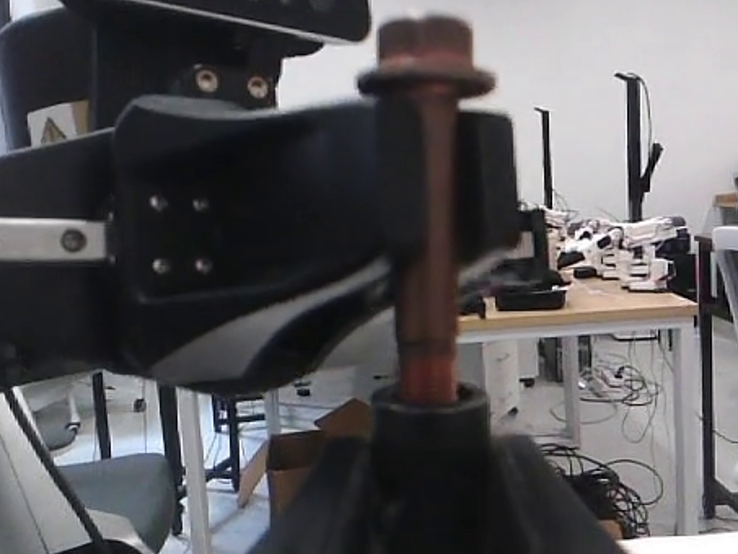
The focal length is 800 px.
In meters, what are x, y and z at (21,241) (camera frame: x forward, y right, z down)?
(0.154, -0.064, -0.007)

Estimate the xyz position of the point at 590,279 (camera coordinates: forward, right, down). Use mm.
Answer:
(2204, 622, 7)

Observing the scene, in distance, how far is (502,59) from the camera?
4.581 m

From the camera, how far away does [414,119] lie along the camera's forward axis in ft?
0.345

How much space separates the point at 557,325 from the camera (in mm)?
1775

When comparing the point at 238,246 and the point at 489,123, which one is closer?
the point at 489,123

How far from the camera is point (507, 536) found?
3.90 inches

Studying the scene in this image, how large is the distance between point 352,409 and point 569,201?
2.870m

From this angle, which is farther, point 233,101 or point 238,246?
point 233,101

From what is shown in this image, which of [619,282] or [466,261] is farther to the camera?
[619,282]

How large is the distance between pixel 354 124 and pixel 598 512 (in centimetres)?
205.7

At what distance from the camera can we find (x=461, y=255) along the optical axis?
111 millimetres

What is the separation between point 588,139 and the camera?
464.0cm

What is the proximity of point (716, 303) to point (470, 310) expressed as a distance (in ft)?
2.335

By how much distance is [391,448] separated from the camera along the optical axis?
4.27 inches

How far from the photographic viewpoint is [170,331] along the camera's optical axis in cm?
15.7

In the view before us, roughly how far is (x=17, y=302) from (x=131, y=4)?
0.080 metres
